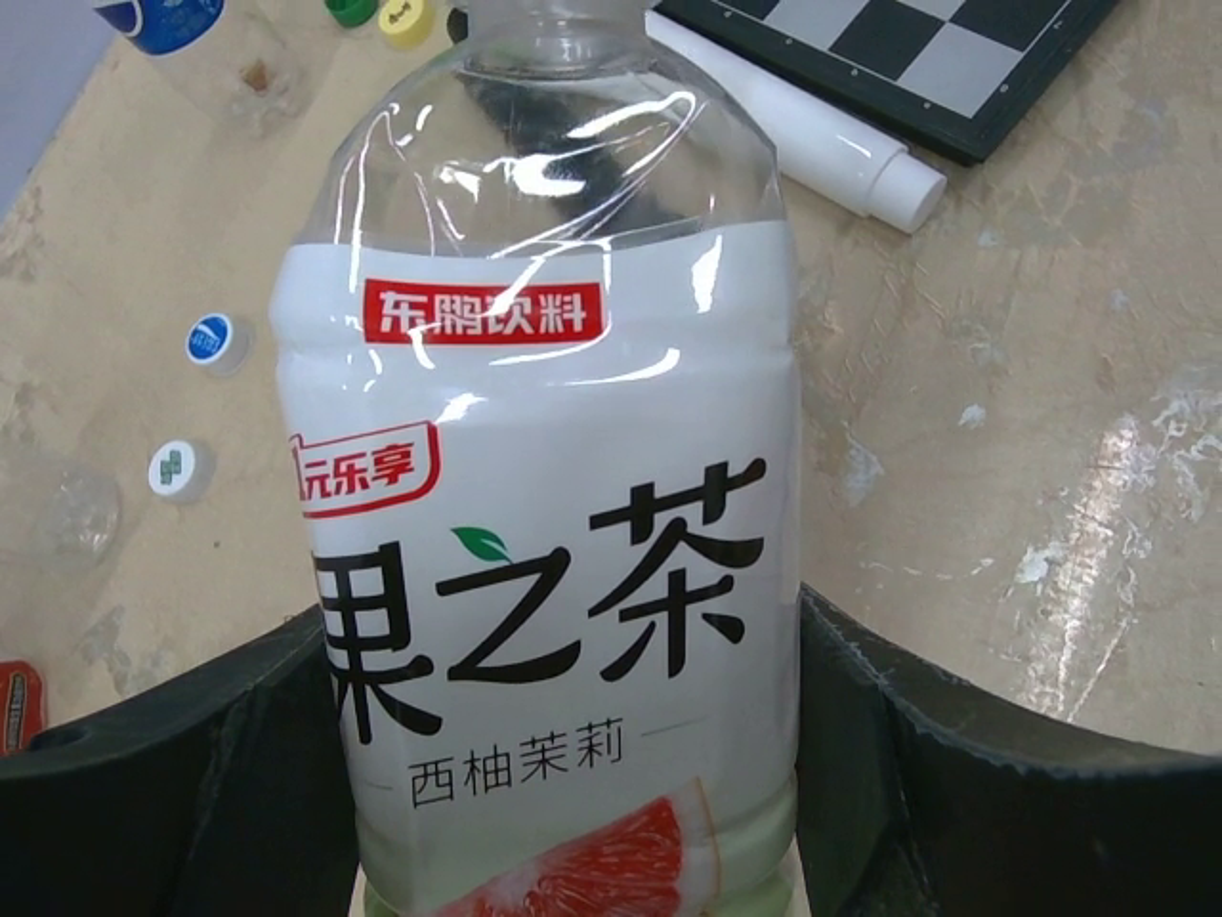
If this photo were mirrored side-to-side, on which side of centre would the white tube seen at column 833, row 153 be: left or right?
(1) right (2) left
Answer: 2
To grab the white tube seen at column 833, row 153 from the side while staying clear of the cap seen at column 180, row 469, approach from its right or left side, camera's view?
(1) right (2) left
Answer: 1
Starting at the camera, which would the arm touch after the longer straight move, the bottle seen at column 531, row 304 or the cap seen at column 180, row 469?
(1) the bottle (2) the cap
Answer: 2
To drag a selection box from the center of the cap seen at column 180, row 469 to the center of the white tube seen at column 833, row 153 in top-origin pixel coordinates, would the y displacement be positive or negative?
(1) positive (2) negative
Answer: 2
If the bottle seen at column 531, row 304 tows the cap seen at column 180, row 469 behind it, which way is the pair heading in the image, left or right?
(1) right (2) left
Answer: 1
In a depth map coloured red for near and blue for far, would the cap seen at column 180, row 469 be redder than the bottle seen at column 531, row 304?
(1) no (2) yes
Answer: 1
